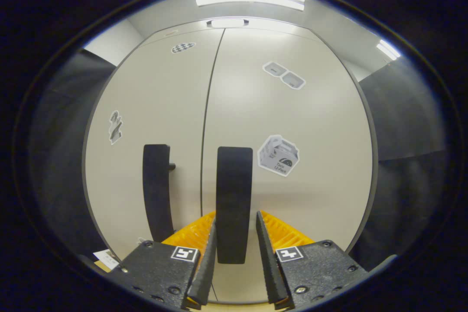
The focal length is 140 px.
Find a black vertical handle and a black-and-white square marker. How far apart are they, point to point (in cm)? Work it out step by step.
Black vertical handle: at (234, 157), depth ≈ 11.1 cm
Black-and-white square marker: at (288, 254), depth ≈ 5.9 cm
Gap across the image ≈ 7.2 cm
Depth gap = 11.1 − 5.9 = 5.2 cm
Straight-line distance = √(gap across the image² + depth gap²) = √(7.2² + 5.2²) = 8.9 cm
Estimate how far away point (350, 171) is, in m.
0.144
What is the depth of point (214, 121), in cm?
15.1
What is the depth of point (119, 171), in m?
0.150
